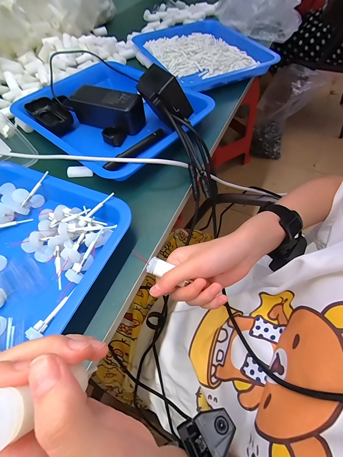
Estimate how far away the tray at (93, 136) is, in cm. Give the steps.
Opposite edges: (10, 109), (214, 100)
True size ≈ 37.2 cm
Size in the image = √((214 − 10)² + (109 − 100)²) = 204 px
Focal length ≈ 210 px
Depth = focal length × true size ÷ size in the image = 210 × 37.2 ÷ 204 = 38.3 cm
